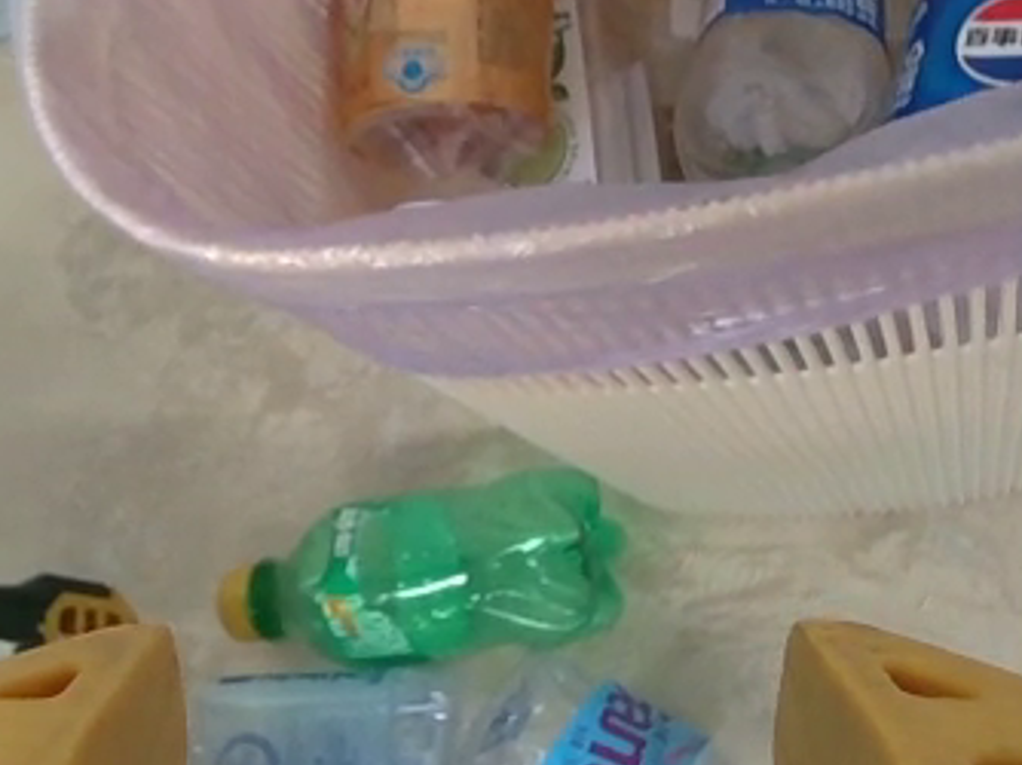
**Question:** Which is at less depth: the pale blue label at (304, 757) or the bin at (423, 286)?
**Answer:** The bin is in front.

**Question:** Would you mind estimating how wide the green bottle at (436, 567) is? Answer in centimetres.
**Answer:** My estimate is 6.1 cm.

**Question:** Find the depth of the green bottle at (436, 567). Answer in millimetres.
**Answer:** The green bottle at (436, 567) sits about 427 mm away.

